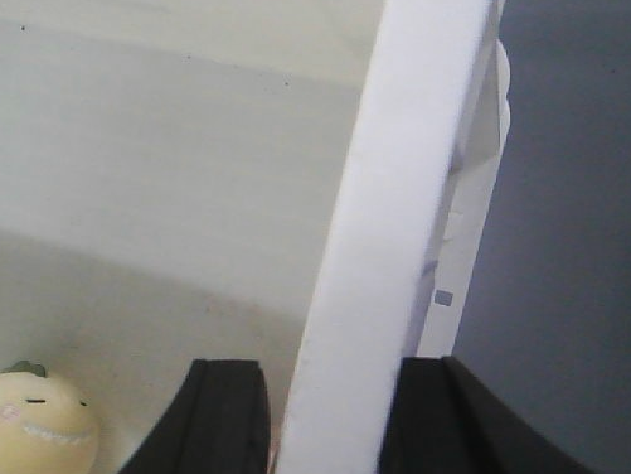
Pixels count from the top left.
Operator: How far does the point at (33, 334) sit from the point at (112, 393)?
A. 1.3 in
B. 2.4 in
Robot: B
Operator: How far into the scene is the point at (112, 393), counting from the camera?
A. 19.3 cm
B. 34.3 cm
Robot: B
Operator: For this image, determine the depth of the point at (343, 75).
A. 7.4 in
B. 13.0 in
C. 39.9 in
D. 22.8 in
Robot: B
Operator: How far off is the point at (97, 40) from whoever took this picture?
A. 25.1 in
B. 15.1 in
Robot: B
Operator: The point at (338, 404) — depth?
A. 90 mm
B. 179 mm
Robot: A
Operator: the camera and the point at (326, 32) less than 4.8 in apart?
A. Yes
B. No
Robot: B
